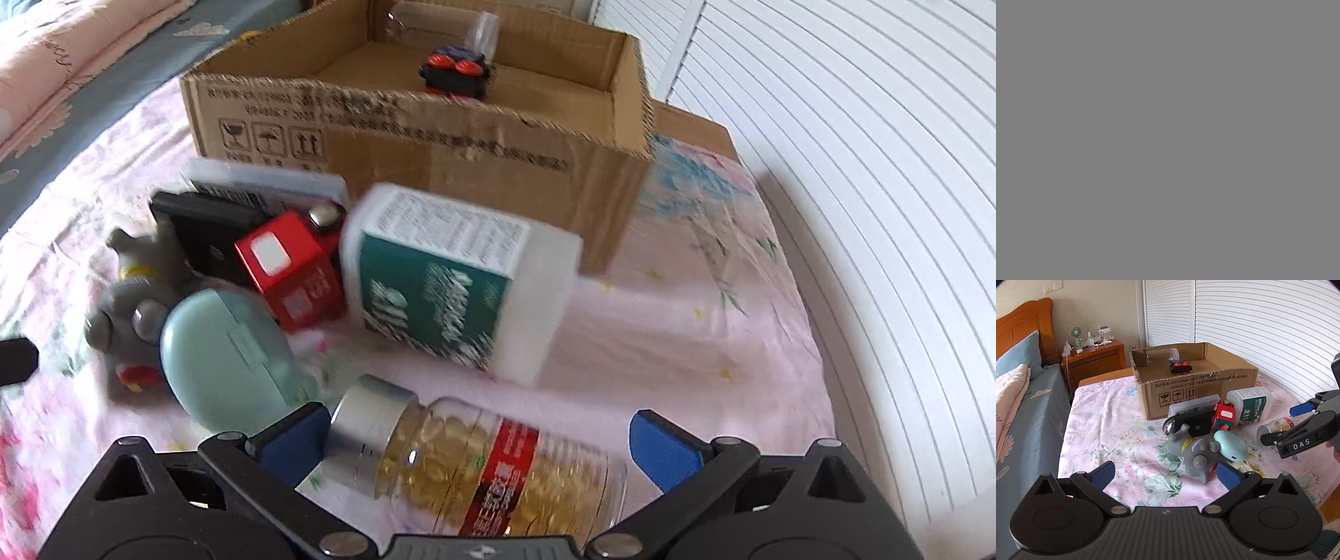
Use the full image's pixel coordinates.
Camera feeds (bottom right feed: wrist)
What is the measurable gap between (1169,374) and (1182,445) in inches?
9.96

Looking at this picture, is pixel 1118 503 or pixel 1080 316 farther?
pixel 1080 316

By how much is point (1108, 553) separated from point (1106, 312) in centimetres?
158.2

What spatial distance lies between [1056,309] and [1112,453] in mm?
1435

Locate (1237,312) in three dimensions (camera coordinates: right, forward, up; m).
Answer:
(0.299, 0.501, 0.473)

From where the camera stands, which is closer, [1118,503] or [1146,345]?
[1118,503]

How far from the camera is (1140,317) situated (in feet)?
4.198

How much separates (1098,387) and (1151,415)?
213 mm

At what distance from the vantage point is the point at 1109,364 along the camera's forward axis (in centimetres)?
107.4

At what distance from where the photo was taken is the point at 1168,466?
22.0cm

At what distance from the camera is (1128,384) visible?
1.313 ft

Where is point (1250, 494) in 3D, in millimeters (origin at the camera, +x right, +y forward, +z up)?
(47, 74, -39)

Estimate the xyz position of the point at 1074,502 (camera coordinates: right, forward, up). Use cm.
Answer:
(-4.2, 5.8, -3.5)

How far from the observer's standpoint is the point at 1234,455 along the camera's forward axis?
0.196 metres

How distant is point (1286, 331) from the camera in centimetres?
36.6

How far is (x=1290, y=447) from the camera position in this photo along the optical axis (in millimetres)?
133

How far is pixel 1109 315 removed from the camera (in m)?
1.135

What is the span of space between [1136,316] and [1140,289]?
29.9cm

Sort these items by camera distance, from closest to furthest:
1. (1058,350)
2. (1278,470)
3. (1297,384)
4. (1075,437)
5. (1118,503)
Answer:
(1118,503)
(1278,470)
(1075,437)
(1297,384)
(1058,350)

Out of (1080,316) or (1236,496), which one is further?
(1080,316)

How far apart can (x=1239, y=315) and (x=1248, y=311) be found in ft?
0.169

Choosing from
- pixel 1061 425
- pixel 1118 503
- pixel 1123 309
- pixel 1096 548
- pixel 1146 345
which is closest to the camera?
pixel 1096 548

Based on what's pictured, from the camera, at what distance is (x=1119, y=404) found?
338 millimetres
